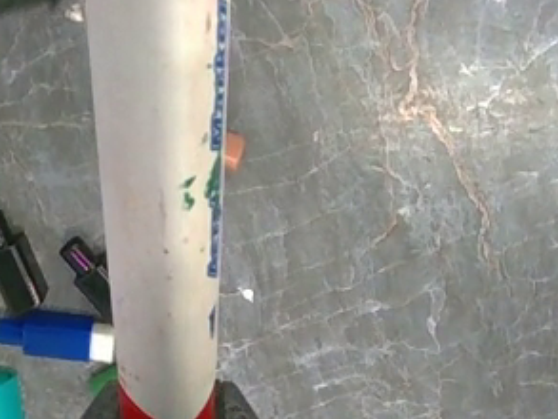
Based on this photo, what's the distance between the spot at (524,239) and the spot at (357,410) (millimetres)?
About 84mm
Of the spot at (145,311) and the spot at (343,179), which one is farther from the camera?
The spot at (343,179)
What distance separates the spot at (246,2) from the camera (millimetres)?
About 250mm
Camera distance of the spot at (357,410) (millimetres)?
About 302mm
What's the depth of the spot at (484,155) in this frame (millimetres)?
About 272mm
